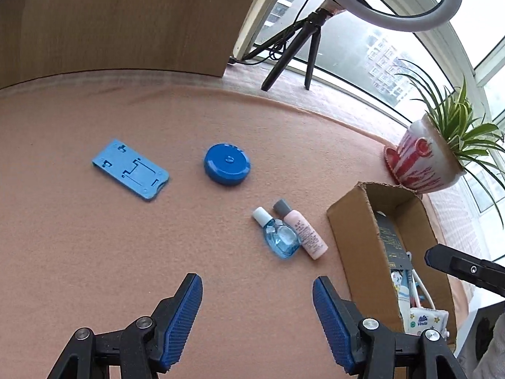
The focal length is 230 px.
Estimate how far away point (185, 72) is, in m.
0.30
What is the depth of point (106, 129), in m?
0.20
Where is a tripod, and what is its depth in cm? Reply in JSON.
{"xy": [293, 53], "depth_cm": 31.7}
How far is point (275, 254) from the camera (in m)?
0.22
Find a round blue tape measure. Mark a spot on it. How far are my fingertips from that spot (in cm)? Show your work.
Where the fingertips would meet: at (258, 278), depth: about 13.1 cm
Round blue tape measure: at (226, 163), depth: about 22.6 cm
Forward = object depth - fingertip depth = 22.6 - 13.1 = 9.5 cm
Right of the fingertips: about -3.3 cm
Down from the fingertips: about -9.1 cm
Straight-line distance = sqrt(forward^2 + right^2 + down^2) = sqrt(9.5^2 + (-3.3)^2 + (-9.1)^2) = 13.6 cm
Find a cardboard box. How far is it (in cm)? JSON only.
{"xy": [363, 247], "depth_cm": 21.7}
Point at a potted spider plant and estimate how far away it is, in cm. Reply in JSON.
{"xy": [429, 159], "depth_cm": 32.7}
